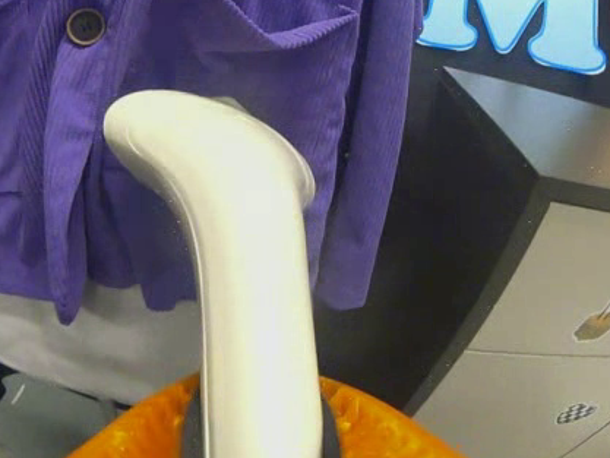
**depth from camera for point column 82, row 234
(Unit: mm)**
Around 249 millimetres.

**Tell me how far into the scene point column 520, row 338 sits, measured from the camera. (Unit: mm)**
Approximately 330 millimetres.

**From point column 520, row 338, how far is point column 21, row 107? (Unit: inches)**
It comes to 15.1 inches.

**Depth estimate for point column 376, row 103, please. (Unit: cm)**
The camera is 27.7 centimetres from point column 376, row 103.

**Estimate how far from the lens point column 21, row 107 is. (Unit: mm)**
Roughly 237 millimetres.

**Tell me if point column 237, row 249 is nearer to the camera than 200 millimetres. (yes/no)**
Yes

